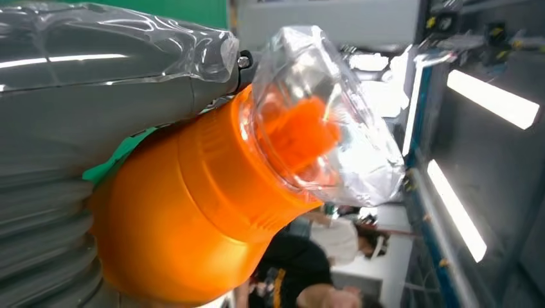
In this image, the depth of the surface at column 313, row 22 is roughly 142 cm.
